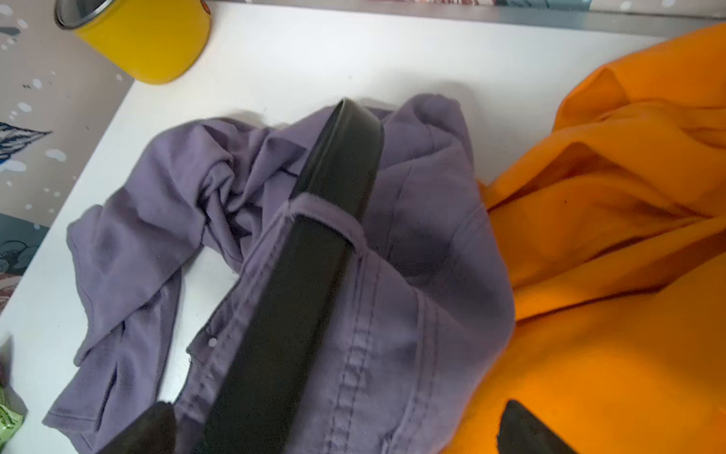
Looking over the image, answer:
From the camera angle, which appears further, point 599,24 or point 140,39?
point 140,39

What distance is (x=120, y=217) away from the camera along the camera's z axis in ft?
1.15

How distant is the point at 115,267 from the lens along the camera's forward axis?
0.35m

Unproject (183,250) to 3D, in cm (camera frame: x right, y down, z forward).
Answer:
(-20.4, 2.4, 35.5)

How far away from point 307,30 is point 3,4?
421 mm

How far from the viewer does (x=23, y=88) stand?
0.45 metres

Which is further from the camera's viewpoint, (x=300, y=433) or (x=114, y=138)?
(x=114, y=138)

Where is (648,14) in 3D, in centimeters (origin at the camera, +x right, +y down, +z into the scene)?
(25.8, -18.0, 32.3)

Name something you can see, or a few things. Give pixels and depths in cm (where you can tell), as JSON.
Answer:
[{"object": "belt", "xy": [291, 297]}, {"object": "orange garment", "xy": [629, 271], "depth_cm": 19.9}, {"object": "trousers", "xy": [417, 297]}]

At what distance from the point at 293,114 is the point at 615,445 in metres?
0.38

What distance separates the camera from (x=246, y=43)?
1.491 ft

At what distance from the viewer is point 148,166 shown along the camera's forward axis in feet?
1.15

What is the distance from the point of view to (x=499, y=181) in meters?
0.23

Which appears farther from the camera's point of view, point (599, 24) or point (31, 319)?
point (31, 319)

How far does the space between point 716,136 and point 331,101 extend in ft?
1.02

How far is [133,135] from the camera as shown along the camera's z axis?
18.72 inches

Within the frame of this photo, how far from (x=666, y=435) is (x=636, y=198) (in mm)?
122

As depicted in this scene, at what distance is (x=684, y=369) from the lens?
16.4 cm
